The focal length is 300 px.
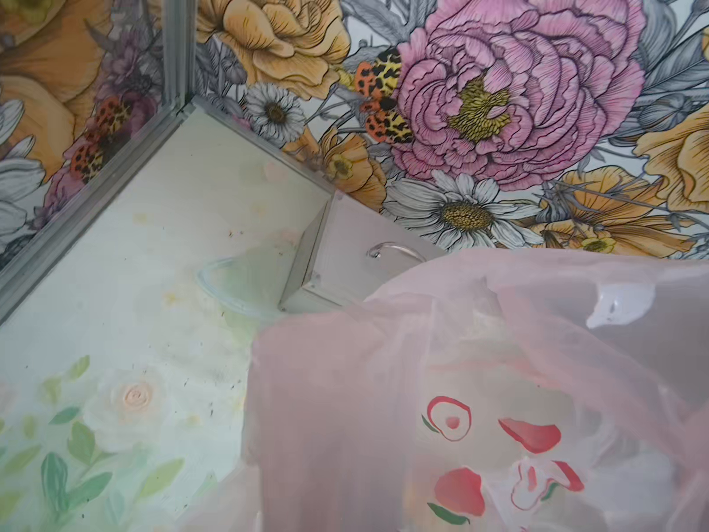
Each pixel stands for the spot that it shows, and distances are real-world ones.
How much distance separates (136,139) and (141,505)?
21.18 inches

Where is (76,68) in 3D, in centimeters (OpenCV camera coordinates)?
(-35.2, -23.4, 34.9)

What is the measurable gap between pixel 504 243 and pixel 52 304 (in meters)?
0.827

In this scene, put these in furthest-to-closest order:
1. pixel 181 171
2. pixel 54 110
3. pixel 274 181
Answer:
pixel 274 181 > pixel 181 171 > pixel 54 110

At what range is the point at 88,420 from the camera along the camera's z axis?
1.205ft

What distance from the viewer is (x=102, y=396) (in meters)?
0.382

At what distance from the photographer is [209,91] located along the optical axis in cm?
60.3

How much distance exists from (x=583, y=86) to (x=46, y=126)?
711mm

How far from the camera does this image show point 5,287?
0.374 m

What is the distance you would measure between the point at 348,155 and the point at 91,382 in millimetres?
559

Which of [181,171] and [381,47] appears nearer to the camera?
[381,47]

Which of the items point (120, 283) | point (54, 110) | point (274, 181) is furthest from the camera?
point (274, 181)

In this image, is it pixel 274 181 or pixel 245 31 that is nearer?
pixel 245 31

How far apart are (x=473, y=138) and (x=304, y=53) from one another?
1.046 ft

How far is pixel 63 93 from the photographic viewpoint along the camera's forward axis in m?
0.347

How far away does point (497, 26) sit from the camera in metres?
0.395

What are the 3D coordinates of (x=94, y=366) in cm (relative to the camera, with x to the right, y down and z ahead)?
(-35.7, 12.9, 39.1)

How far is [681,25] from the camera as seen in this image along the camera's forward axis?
1.183 feet

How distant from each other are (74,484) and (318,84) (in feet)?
2.089

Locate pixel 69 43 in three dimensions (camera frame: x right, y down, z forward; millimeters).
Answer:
(-336, -245, 323)

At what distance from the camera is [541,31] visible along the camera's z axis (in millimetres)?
391

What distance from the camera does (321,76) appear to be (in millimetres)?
509

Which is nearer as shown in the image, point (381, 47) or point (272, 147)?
point (381, 47)
